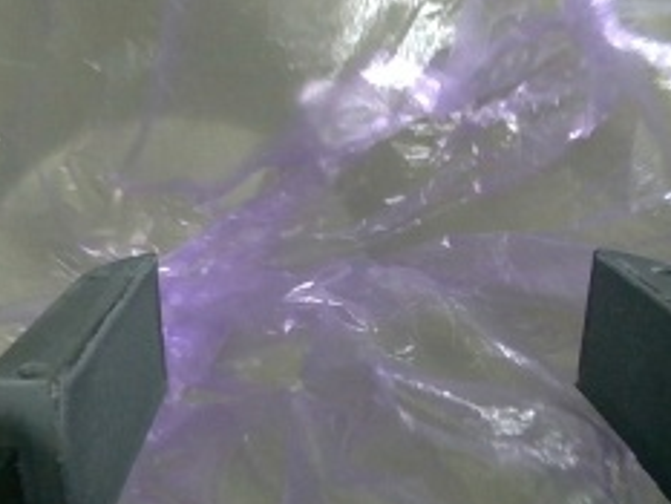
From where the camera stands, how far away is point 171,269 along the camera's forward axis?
0.659 ft

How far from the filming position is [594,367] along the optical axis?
0.10 meters

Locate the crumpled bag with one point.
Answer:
(387, 329)

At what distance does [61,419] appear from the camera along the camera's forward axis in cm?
6.5

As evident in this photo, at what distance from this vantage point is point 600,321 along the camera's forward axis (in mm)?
96

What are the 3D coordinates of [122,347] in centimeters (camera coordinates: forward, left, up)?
(8.2, 2.8, -1.2)

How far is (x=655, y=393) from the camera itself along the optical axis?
8.3 centimetres

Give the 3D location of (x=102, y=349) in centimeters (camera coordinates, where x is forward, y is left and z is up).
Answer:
(7.5, 2.8, -1.2)

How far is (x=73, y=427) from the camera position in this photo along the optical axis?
0.07 metres

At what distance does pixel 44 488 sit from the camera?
66 millimetres

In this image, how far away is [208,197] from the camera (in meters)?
0.20
